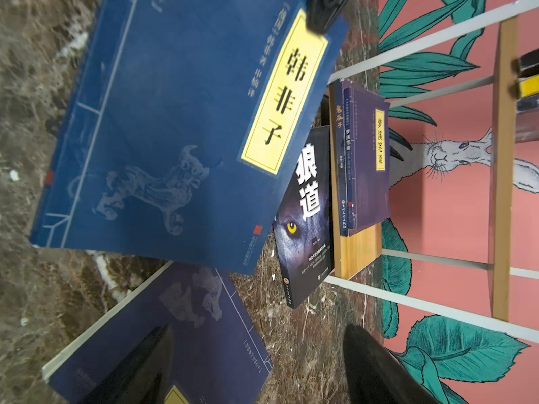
Which of the navy blue book at pixel (184, 310) or the top navy book at pixel (195, 103) would a ball rolled straight from the camera at constant speed hit first, if aimed at each in turn?
Answer: The top navy book
Scanning the photo from top to bottom, which of the navy blue book at pixel (184, 310) or the top navy book at pixel (195, 103) would you reach first?
Answer: The top navy book
When rendering a z-buffer whose values increase with distance from the camera, which has the larger value, the navy blue book at pixel (184, 310) or the top navy book at pixel (195, 103)?
Answer: The navy blue book
